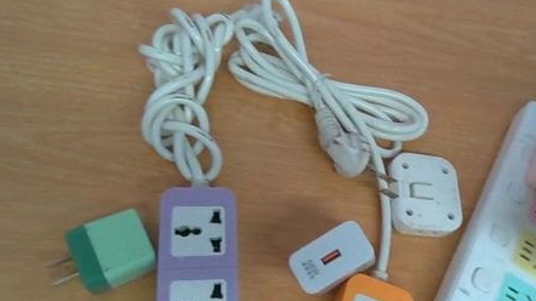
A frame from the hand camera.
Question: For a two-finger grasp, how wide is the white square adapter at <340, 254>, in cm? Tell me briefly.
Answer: 3cm

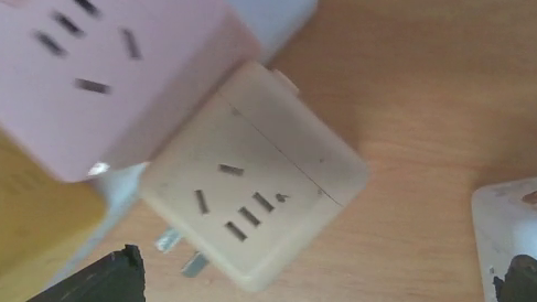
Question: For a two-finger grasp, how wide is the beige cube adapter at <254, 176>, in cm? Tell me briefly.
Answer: 6cm

